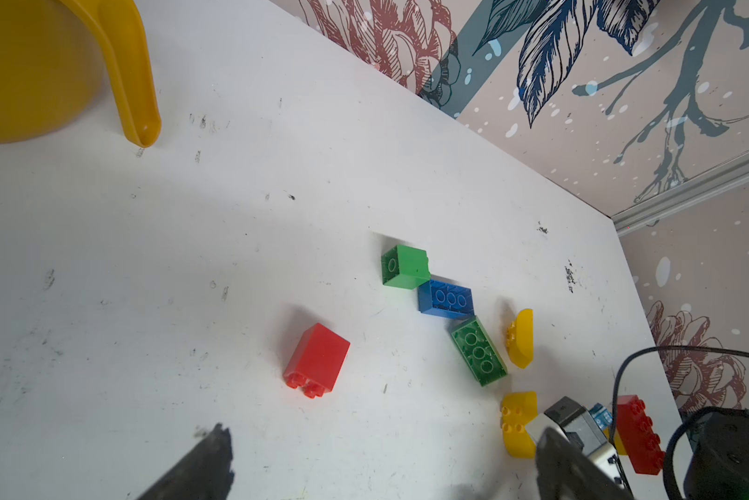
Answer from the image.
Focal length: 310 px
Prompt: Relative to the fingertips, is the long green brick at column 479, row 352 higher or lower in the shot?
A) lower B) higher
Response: B)

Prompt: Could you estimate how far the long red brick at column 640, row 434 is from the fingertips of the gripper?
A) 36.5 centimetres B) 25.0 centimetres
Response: A)

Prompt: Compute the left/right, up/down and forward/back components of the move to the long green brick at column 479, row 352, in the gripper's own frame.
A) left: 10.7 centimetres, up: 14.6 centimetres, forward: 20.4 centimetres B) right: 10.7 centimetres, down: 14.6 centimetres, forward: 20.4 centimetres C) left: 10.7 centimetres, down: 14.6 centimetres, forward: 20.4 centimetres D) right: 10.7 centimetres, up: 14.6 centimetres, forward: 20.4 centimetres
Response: B)

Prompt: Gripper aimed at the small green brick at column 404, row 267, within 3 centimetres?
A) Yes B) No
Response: B)

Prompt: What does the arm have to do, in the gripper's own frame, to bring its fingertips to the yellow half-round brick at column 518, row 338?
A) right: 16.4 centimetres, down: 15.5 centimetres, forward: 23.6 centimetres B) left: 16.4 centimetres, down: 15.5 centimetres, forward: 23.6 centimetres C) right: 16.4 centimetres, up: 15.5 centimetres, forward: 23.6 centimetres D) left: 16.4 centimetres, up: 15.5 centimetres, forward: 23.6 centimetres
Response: A)

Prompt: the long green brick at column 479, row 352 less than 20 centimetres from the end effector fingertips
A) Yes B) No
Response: B)

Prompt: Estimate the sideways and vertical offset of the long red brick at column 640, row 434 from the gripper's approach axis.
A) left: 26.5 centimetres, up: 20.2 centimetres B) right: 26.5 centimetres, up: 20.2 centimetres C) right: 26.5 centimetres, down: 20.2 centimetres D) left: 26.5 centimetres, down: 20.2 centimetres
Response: C)

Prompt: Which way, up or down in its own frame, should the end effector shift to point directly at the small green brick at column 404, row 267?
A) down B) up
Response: A)

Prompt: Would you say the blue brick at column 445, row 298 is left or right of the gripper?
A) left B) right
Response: B)

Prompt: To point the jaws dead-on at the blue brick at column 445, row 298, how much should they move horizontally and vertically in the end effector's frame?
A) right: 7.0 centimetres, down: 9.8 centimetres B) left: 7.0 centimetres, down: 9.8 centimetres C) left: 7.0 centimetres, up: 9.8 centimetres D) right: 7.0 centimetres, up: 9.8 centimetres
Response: A)

